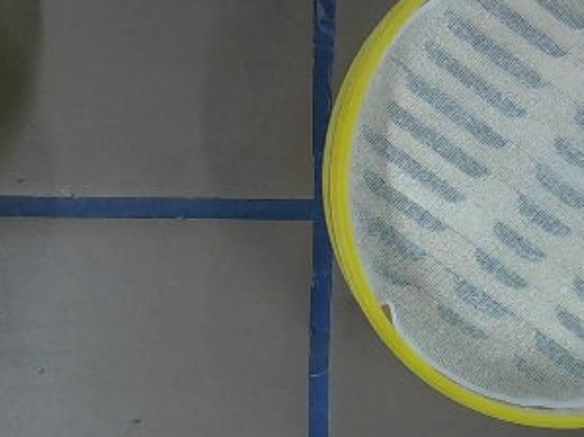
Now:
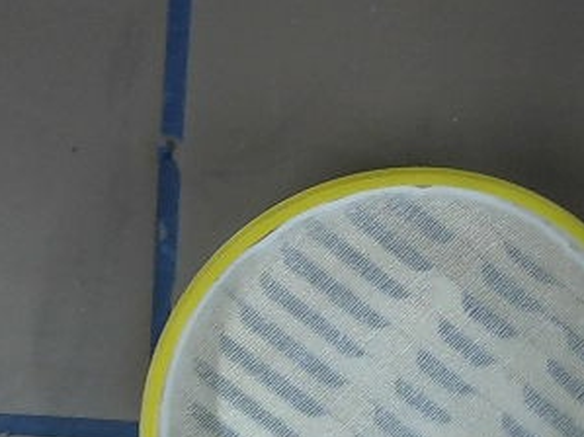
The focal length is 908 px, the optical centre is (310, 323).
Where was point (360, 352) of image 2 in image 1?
[521, 111]
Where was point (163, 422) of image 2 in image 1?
[348, 178]
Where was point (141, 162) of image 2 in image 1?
out of view
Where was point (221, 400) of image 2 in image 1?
[391, 166]
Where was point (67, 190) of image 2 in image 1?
out of view
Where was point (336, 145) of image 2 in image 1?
out of view
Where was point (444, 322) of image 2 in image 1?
out of view
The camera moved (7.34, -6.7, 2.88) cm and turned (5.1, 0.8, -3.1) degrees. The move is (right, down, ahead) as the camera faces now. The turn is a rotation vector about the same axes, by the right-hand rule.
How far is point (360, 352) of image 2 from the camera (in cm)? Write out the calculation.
In image 1: (521, 111)
Lens distortion: small
With the camera's turn undone = (521, 111) rotated by (-5.1, -0.8, 3.1) degrees = (513, 206)
Disparity in x = 513 - 360 = 153 px
Pixels from centre = 513 - 310 = 203 px
Depth = (focal length × move right - pixels from centre × move ahead) / disparity = (908 × 7.34 - 203 × 2.88) / 153 = (6664.72 - 584.64) / 153 = 6080.08 / 153 = 39.7 cm
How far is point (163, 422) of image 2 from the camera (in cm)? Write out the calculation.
In image 1: (348, 178)
Lens distortion: small
With the camera's turn undone = (348, 178) rotated by (-5.1, -0.8, 3.1) degrees = (341, 262)
Disparity in x = 341 - 163 = 178 px
Pixels from centre = 341 - 310 = 31 px
Depth = (focal length × move right - pixels from centre × move ahead) / disparity = (908 × 7.34 - 31 × 2.88) / 178 = (6664.72 - 89.28) / 178 = 6575.44 / 178 = 36.9 cm
